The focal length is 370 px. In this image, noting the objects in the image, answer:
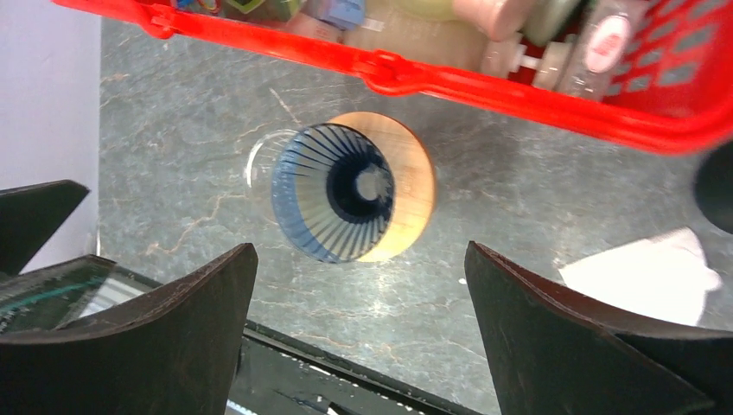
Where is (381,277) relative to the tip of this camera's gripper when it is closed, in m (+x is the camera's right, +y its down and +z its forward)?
(0.022, 0.067, 0.311)

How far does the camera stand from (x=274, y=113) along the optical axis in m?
0.492

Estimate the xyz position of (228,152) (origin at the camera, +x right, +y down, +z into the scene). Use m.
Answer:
(-0.194, -0.079, 0.529)

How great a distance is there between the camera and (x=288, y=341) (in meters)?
0.533

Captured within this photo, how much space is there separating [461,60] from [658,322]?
0.993 feet

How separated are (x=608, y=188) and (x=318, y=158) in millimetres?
281

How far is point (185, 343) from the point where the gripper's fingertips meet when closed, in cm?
7.4

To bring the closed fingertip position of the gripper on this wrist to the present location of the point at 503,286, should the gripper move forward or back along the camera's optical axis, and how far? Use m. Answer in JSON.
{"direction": "back", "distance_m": 0.041}

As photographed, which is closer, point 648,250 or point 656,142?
point 656,142

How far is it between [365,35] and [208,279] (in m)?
0.316

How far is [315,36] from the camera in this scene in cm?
33.5

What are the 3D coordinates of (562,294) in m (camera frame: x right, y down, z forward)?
(0.049, 0.021, 0.092)

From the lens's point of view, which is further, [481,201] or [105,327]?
[481,201]

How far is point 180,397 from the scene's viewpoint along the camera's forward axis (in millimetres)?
87

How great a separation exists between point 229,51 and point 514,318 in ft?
1.726

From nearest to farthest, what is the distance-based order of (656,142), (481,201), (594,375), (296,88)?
(594,375), (656,142), (481,201), (296,88)

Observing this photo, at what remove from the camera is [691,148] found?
0.141 m

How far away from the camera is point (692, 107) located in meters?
0.153

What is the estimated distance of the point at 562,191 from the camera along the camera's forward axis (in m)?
0.372

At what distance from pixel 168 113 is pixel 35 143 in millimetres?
244

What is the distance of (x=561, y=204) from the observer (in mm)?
374

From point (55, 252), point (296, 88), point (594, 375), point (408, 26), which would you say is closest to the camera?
point (594, 375)

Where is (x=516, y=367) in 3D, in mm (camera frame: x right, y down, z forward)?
(41, 43, 100)

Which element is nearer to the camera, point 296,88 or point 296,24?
point 296,24

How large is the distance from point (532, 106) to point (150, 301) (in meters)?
0.156

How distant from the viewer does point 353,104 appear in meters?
0.447

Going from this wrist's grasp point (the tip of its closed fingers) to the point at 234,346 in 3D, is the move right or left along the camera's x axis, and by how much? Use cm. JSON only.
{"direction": "left", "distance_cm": 4.2}
